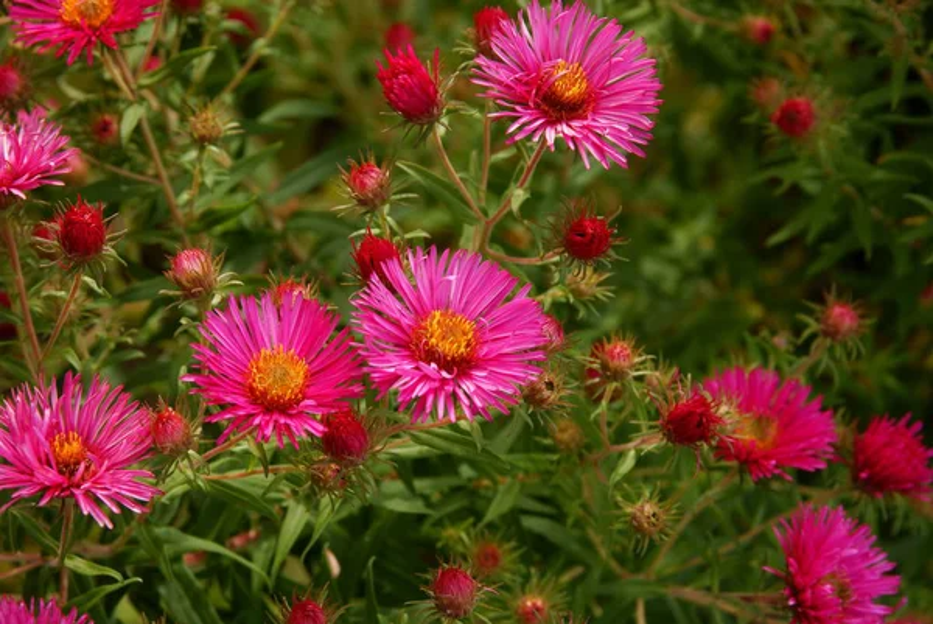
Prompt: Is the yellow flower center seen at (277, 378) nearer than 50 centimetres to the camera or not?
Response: Yes.

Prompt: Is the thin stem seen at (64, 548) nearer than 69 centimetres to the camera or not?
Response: Yes.

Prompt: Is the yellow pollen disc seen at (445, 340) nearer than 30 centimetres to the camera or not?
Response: No.

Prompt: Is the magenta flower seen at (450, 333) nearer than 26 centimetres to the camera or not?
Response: No.

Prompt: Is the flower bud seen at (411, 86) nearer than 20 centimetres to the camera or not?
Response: No.

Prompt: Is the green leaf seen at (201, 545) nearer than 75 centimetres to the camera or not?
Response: Yes.

